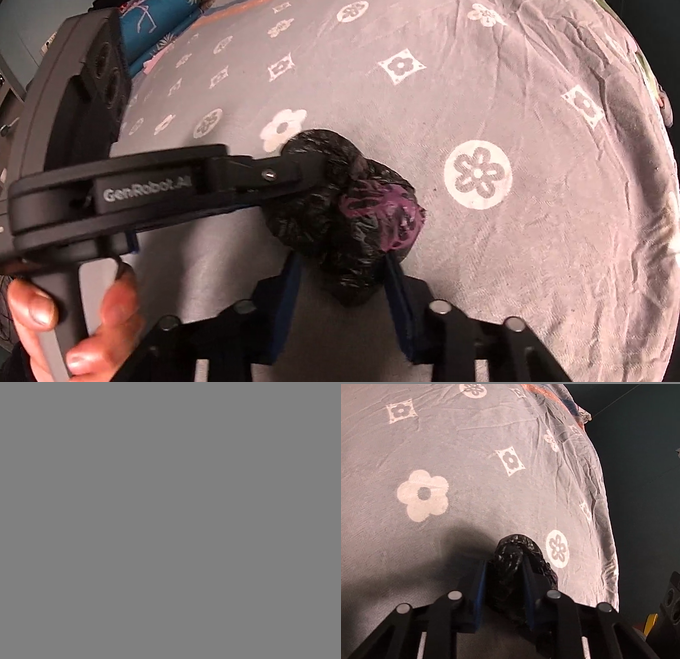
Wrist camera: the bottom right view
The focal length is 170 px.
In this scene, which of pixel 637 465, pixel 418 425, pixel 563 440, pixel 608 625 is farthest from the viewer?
pixel 637 465

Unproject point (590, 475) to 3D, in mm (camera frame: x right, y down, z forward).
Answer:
(158, -91, 305)

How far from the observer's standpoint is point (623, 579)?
56.8 cm

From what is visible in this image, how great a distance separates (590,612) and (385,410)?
0.248 m

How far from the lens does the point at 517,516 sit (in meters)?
0.181

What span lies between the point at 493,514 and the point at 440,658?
133 mm

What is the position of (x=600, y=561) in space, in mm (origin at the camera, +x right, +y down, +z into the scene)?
(155, 68, 261)

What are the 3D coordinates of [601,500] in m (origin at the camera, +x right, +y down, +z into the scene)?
(0.178, -0.042, 0.297)

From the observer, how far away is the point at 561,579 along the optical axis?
0.615 feet

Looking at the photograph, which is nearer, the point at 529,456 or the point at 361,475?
the point at 361,475

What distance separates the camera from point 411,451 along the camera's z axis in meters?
0.130

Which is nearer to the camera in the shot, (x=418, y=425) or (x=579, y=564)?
(x=418, y=425)

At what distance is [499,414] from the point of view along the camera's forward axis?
0.700ft

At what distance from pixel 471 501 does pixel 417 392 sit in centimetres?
16.6

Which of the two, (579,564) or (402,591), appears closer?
(402,591)

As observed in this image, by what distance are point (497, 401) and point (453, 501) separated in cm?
19.0

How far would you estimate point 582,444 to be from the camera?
32.4 cm

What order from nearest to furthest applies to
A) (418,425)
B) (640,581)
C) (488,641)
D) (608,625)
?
(608,625), (488,641), (418,425), (640,581)

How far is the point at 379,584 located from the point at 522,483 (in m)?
0.179

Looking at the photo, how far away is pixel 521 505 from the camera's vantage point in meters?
0.190

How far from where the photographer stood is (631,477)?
70.8cm

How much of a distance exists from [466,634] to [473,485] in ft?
0.432

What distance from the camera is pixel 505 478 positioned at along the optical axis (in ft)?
0.621
